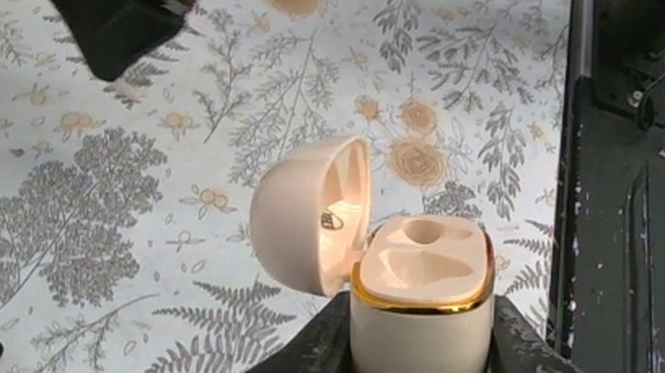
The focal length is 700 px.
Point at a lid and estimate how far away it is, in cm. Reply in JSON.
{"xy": [308, 215], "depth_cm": 10.5}
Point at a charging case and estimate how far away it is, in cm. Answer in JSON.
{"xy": [422, 289], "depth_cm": 10.6}
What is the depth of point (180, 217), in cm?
41.8
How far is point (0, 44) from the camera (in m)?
0.44
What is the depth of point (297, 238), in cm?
10.5
